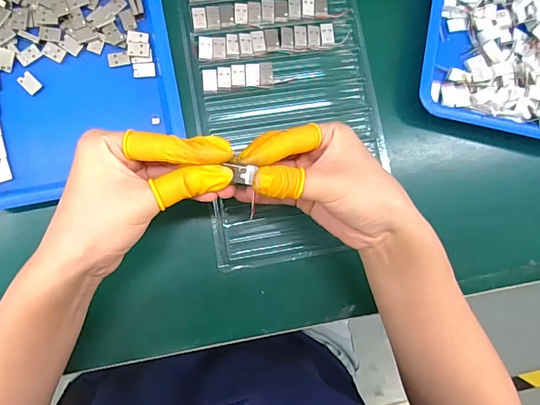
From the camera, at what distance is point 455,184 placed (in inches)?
15.74

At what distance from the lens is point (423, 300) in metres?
0.297

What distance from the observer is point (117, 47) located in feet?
1.127

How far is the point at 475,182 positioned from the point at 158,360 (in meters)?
0.325

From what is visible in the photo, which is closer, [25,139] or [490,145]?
[25,139]

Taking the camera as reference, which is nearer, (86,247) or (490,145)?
(86,247)

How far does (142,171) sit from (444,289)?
21.9cm

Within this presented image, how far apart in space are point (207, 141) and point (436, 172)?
245 millimetres

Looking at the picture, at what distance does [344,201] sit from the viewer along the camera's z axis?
0.269m

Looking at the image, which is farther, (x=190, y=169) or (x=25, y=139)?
(x=25, y=139)

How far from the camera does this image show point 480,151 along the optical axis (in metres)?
0.406

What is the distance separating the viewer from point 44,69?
1.098 ft

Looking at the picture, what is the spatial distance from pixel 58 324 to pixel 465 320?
27.8 centimetres

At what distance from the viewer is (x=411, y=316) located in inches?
12.10

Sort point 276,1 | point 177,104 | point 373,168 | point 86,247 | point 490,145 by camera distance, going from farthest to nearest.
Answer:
point 490,145
point 276,1
point 177,104
point 373,168
point 86,247

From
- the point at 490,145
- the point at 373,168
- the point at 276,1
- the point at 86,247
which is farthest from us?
the point at 490,145

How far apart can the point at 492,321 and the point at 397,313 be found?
1.402 m

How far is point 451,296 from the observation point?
0.302m

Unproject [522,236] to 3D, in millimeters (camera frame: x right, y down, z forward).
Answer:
(236, 31, 406)

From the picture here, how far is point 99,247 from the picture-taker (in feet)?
0.774

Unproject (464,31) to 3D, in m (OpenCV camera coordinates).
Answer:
(0.185, -0.163, 0.399)

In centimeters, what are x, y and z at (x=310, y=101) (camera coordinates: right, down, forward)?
(3.6, -9.0, 37.2)

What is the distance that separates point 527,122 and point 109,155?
367 millimetres
